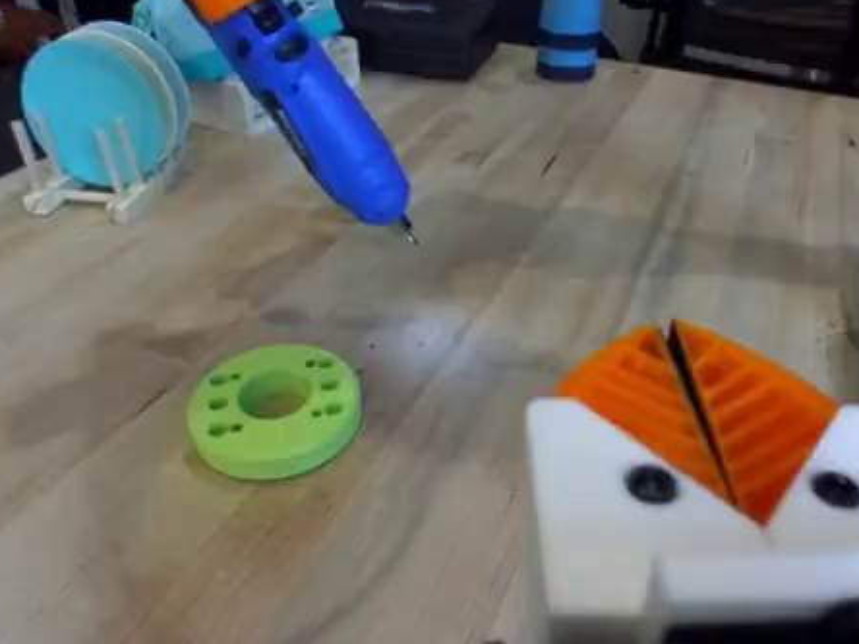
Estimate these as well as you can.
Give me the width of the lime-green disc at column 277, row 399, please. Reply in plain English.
About 8.9cm, judging by the image.
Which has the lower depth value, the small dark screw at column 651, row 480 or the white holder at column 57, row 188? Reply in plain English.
Should be the small dark screw.
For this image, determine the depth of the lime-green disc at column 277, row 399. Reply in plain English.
Roughly 40.1cm.
